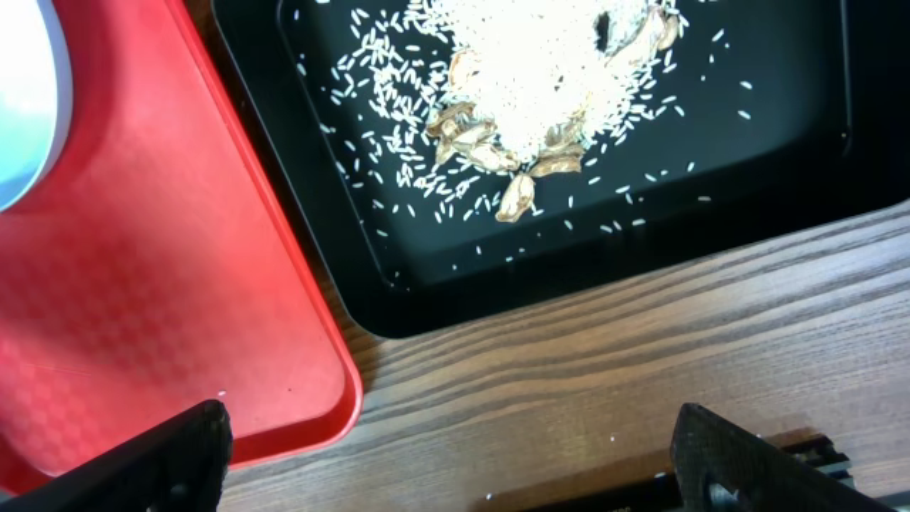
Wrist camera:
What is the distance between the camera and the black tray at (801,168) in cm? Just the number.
22.5
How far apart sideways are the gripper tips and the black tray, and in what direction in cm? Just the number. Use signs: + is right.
17.2
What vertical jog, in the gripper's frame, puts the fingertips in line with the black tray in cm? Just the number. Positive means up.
1.6
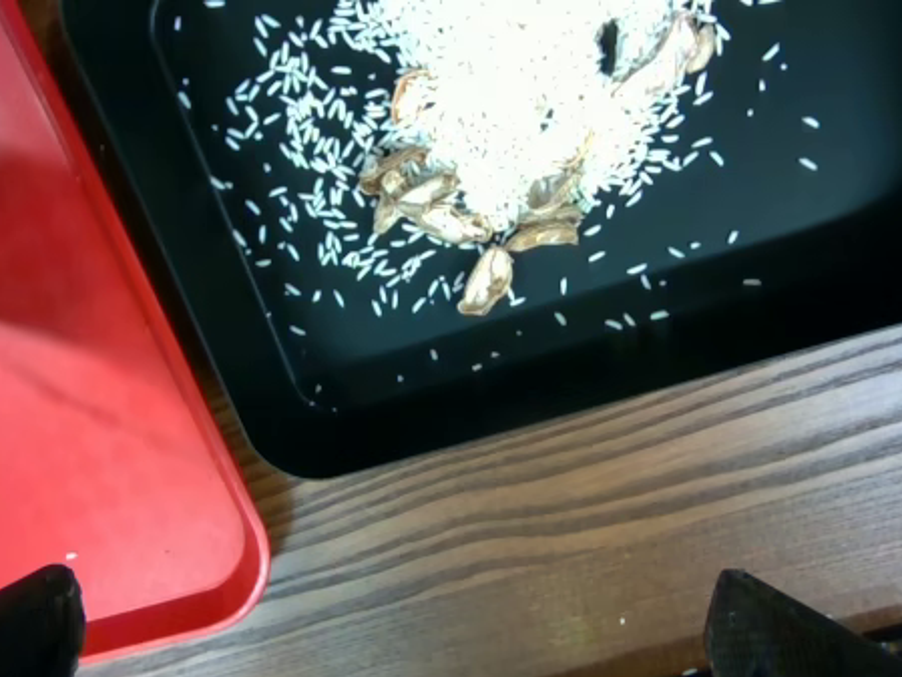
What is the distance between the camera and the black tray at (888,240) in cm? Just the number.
22.6
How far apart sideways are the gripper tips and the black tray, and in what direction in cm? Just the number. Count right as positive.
17.3
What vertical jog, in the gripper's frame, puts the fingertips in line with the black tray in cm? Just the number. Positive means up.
1.6
